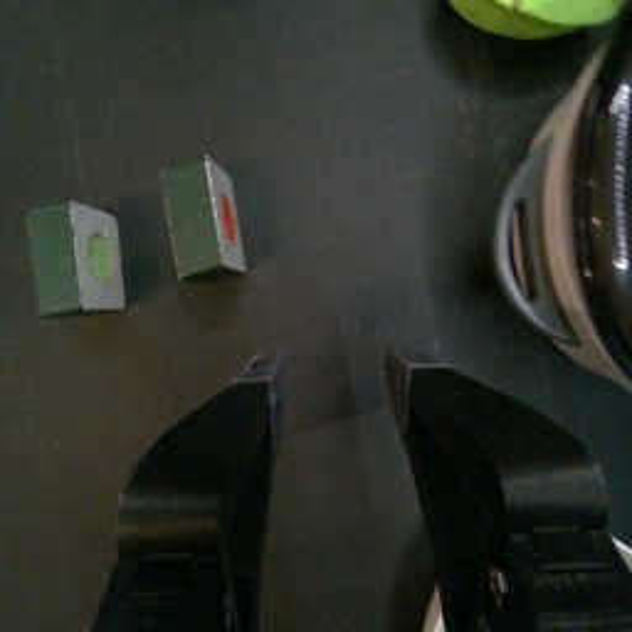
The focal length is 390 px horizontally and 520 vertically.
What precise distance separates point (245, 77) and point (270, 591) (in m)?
0.152

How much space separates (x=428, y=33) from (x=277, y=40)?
0.190 feet

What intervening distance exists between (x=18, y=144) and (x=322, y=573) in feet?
0.577

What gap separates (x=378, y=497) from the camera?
152 mm

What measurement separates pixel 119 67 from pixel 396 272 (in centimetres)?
12.4

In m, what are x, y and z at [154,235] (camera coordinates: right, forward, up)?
(-0.064, 0.151, 0.023)

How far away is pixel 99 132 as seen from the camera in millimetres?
151

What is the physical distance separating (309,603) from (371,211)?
0.389 feet

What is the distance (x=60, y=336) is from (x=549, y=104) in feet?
0.660

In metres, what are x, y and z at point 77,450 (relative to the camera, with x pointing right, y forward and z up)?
(-0.096, 0.154, -0.041)

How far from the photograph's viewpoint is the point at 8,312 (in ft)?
0.504

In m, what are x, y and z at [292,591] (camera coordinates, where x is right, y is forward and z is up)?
(-0.010, 0.153, -0.083)

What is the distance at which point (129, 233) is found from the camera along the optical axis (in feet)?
0.497

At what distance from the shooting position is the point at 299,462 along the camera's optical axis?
0.499 feet

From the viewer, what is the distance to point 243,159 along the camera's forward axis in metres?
0.150

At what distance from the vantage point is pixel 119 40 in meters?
0.151

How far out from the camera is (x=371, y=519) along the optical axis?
0.152 meters

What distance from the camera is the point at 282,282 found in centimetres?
15.0
